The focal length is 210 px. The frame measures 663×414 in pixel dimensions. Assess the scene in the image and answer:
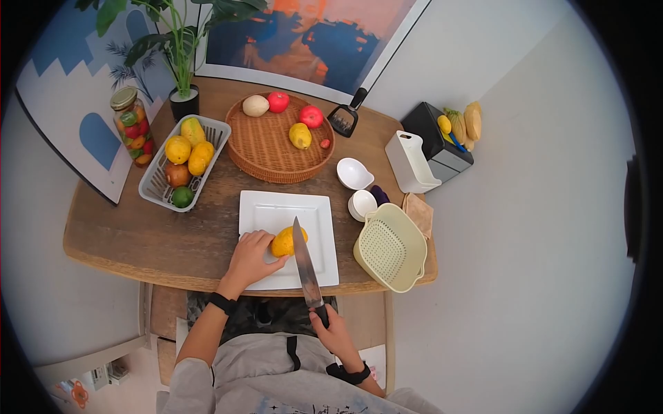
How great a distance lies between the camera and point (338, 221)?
1.949 ft

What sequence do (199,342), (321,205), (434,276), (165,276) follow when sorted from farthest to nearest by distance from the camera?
(434,276), (321,205), (165,276), (199,342)

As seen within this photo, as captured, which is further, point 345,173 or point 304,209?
point 345,173

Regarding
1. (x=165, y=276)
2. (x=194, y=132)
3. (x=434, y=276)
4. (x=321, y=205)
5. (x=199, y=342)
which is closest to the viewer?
(x=199, y=342)

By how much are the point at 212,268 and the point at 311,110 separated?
0.539m

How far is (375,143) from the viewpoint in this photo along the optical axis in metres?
0.786

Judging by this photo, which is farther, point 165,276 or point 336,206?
point 336,206

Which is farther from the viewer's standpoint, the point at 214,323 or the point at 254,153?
the point at 254,153

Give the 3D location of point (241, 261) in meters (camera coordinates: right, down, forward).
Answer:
(-0.150, 0.106, 0.401)

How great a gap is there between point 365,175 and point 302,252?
0.334m

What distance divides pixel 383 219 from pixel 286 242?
1.119ft

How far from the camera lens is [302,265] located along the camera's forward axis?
0.437 meters

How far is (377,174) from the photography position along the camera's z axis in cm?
72.5

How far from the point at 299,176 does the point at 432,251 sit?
1.789 ft

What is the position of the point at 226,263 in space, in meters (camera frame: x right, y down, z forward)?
(-0.207, 0.125, 0.445)

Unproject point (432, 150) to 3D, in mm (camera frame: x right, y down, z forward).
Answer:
(507, -256, 800)

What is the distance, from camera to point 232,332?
1.436 feet

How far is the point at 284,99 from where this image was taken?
2.023ft

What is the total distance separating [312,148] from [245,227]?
33.6cm

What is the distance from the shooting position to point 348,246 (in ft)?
1.878

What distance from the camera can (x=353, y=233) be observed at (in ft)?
1.948

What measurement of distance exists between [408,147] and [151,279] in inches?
38.96

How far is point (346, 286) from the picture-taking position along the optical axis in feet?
1.734
